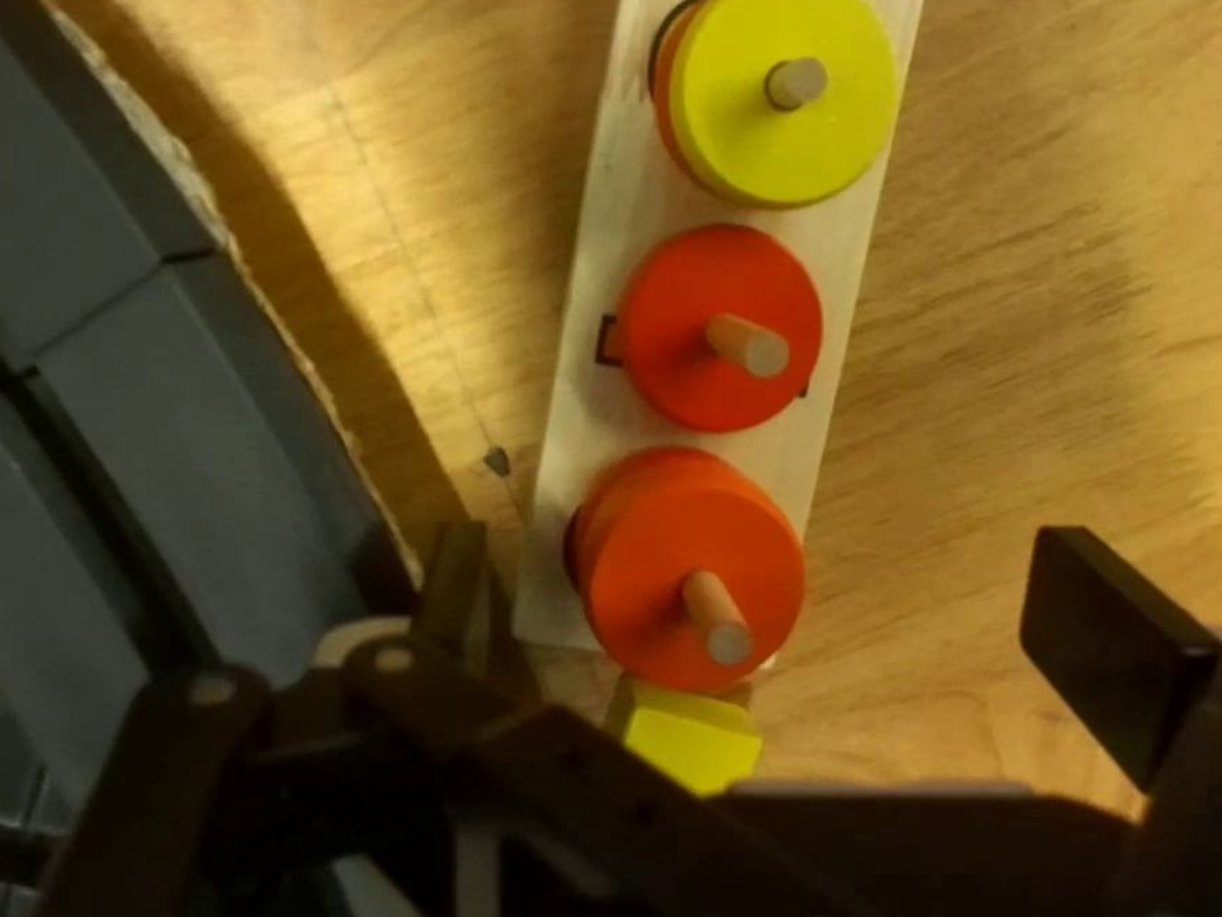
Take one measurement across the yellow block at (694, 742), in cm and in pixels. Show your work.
Actual span ≈ 2.9 cm
Edges: (608, 719), (757, 760)
Apparent span = √((757 − 608)² + (760 − 719)²) = 155 px
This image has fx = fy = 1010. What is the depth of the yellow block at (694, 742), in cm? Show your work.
Depth = focal length × actual span ÷ apparent span = 1010 × 2.9 ÷ 155 = 18.9 cm
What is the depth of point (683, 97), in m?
0.160
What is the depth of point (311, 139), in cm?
18.8
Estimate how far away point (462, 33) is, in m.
0.187
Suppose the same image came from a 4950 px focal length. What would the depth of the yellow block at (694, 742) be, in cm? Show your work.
Depth = focal length × actual span ÷ apparent span = 4950 × 2.9 ÷ 155 = 92.6 cm
